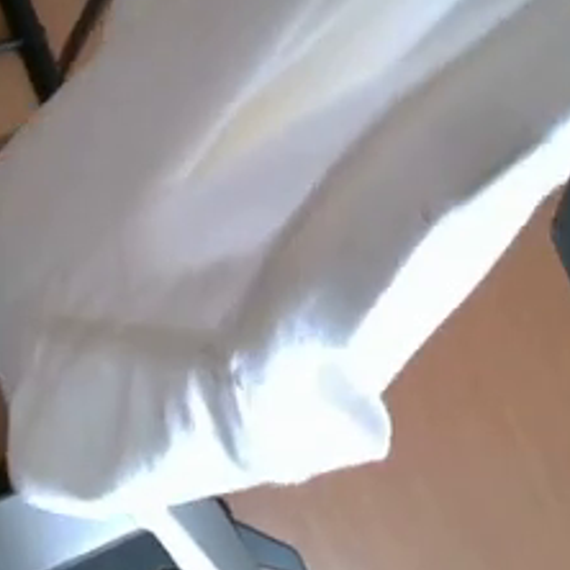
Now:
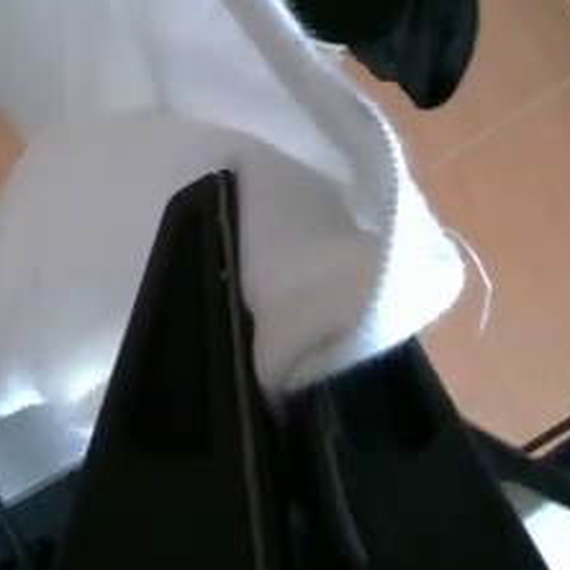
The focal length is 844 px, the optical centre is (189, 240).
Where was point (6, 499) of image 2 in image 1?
out of view
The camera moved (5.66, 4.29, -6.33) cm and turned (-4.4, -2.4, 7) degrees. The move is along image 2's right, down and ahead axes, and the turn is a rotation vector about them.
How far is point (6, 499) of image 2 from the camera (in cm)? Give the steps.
Same point in image 1: out of view, so can't triangulate
Depth by eye ~ 99.2 cm
